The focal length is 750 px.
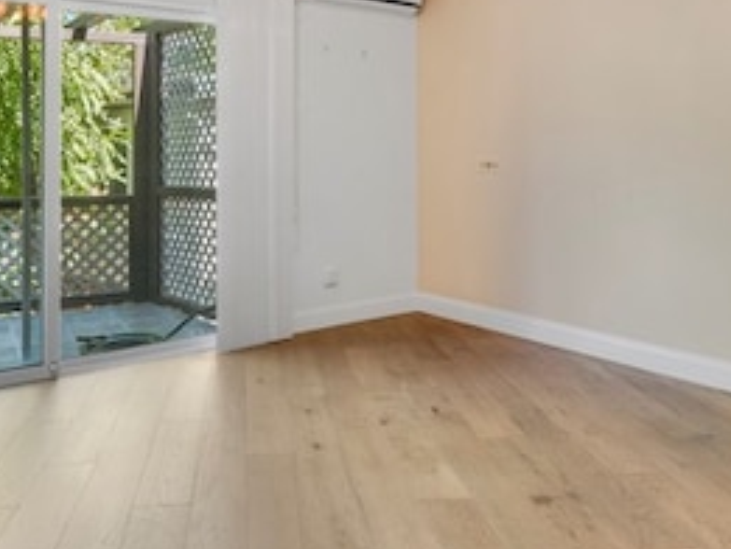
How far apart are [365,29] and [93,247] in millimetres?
2146

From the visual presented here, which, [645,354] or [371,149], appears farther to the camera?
[371,149]

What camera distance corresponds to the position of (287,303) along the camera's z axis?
448 centimetres

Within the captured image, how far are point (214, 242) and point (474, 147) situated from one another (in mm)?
1708

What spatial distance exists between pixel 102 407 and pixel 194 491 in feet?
3.23

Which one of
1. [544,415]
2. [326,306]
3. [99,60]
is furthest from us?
[326,306]

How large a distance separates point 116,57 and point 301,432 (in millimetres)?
2360

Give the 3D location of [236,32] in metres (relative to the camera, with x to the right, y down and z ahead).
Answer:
(-0.73, -1.37, 4.02)

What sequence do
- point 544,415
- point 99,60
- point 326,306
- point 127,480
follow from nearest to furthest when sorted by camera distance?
point 127,480 → point 544,415 → point 99,60 → point 326,306

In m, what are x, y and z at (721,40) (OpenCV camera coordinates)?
(1.66, -1.11, 3.44)

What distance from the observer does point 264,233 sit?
4.30 metres

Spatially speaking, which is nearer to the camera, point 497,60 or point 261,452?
point 261,452

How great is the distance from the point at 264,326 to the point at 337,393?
964mm

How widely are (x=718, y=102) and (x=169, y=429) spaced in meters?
2.85

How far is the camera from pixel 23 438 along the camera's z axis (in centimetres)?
301

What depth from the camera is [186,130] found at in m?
4.44

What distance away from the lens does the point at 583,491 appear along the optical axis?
261 cm

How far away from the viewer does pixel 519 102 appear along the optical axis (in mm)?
4360

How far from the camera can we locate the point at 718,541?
230 cm

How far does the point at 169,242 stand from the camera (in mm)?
4604

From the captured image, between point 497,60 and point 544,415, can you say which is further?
point 497,60

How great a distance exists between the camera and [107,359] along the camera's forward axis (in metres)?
3.97

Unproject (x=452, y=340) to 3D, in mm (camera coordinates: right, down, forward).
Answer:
(490, 343, 4487)
